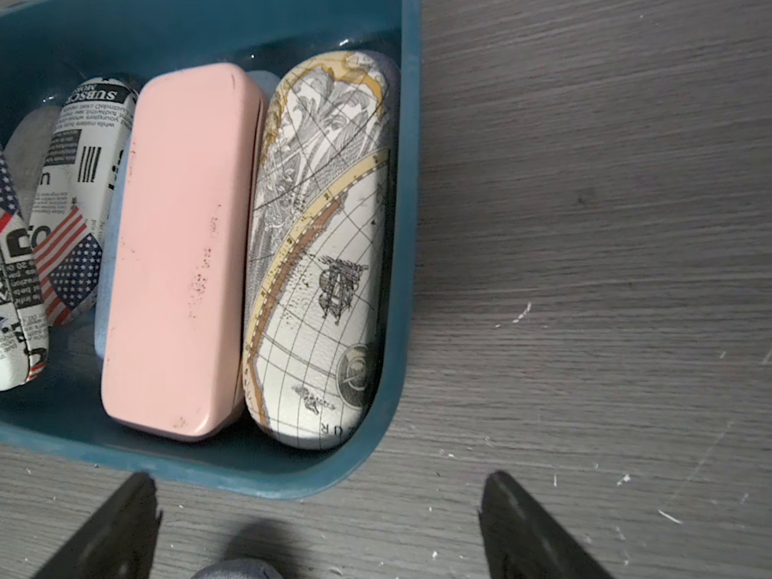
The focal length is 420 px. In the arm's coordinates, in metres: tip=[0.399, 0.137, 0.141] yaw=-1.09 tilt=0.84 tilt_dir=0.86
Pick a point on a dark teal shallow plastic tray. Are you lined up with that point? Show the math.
Dark teal shallow plastic tray: at (201, 6)
Spot straight below the gripper: (426, 438)
Offset right in the picture ≈ -0.111 m
Offset up in the picture ≈ 0.227 m
Picture right, in the arm's axes = (cos(yaw), sin(yaw)) = (cos(-1.09), sin(-1.09)) = (0.462, -0.887)
Picture up, in the arm's axes = (-sin(yaw), cos(yaw)) = (0.887, 0.462)
Move = offset right × picture right + offset up × picture up = -0.111 × (0.462, -0.887) + 0.227 × (0.887, 0.462) = (0.150, 0.203) m
Target = tip + move = (0.399, 0.137) + (0.150, 0.203) = (0.549, 0.340) m
Length of the move = √(0.150² + 0.203²) = 0.252 m
Lined up (within 0.02 m)? 0.252 ≥ 0.02, so no
